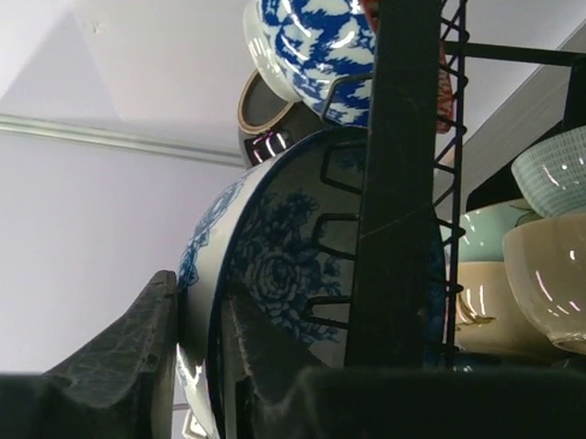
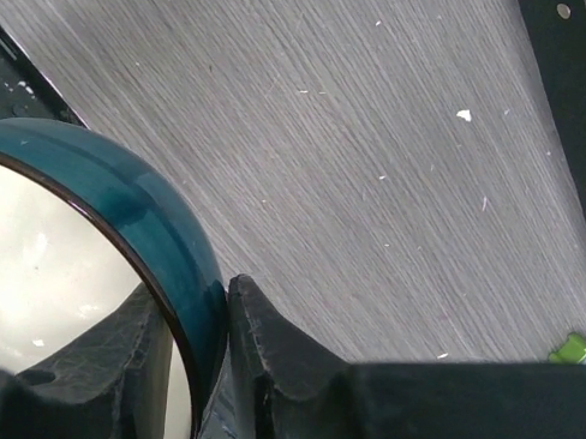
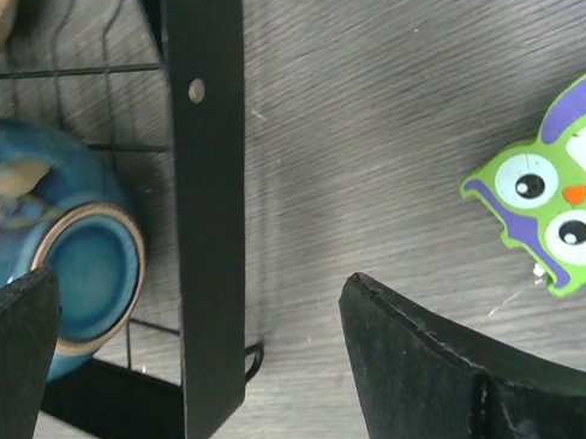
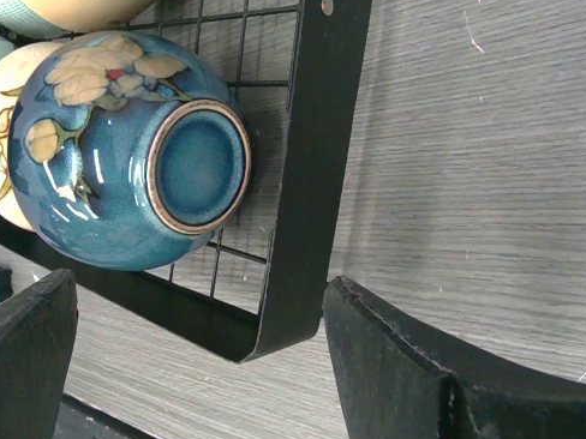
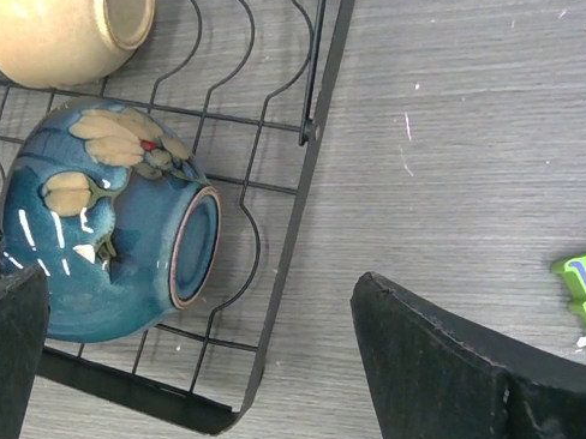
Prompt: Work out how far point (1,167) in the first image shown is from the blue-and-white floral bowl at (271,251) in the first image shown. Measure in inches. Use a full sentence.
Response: From point (1,167) in the first image shown to the blue-and-white floral bowl at (271,251) in the first image shown it is 40.3in.

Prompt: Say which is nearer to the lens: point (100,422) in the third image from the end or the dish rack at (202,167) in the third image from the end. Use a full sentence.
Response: Between point (100,422) in the third image from the end and the dish rack at (202,167) in the third image from the end, the one that comes first in depth is the dish rack at (202,167) in the third image from the end.

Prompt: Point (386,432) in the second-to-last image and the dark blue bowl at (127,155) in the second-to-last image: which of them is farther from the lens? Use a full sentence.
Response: Of point (386,432) in the second-to-last image and the dark blue bowl at (127,155) in the second-to-last image, the more distant from the viewpoint is the dark blue bowl at (127,155) in the second-to-last image.

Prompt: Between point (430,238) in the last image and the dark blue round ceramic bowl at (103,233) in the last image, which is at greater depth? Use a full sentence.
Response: As for point (430,238) in the last image and the dark blue round ceramic bowl at (103,233) in the last image, the farther away is point (430,238) in the last image.

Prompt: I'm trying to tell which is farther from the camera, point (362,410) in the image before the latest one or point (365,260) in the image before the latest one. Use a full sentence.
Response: Looking at point (362,410) in the image before the latest one and point (365,260) in the image before the latest one, the one further back is point (365,260) in the image before the latest one.

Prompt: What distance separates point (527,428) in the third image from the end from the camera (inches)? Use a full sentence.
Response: In camera coordinates, point (527,428) in the third image from the end has a depth of 2.7in.

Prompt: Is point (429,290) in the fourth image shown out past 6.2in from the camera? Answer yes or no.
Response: Yes

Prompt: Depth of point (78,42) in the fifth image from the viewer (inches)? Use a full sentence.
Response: Seen from the camera, point (78,42) in the fifth image lies at a depth of 10.1in.

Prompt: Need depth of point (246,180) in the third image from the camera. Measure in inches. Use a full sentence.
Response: Point (246,180) in the third image is at a depth of 9.4in.

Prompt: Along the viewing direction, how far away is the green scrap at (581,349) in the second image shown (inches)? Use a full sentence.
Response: From the lens, the green scrap at (581,349) in the second image shown is about 16.7in away.

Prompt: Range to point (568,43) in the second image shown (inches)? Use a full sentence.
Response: The depth of point (568,43) in the second image shown is 11.3in.

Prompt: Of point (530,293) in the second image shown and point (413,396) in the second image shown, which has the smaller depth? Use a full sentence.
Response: Between point (530,293) in the second image shown and point (413,396) in the second image shown, the one more in the foreground is point (413,396) in the second image shown.

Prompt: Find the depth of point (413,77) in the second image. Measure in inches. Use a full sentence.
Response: Point (413,77) in the second image has a depth from the camera of 13.0in.

